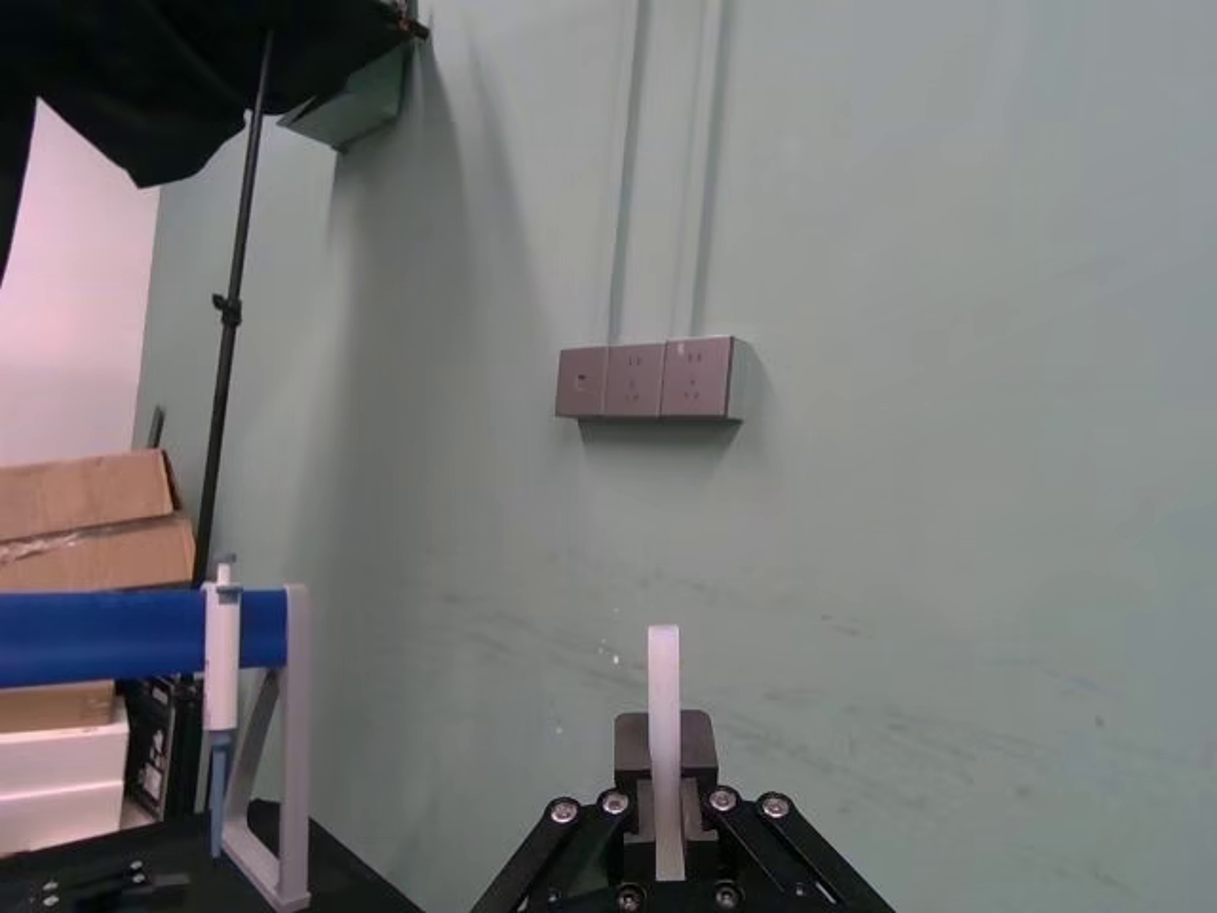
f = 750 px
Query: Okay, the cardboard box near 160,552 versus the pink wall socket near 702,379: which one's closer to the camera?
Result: the pink wall socket
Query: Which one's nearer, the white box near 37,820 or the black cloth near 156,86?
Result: the black cloth
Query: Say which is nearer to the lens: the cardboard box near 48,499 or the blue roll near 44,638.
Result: the blue roll
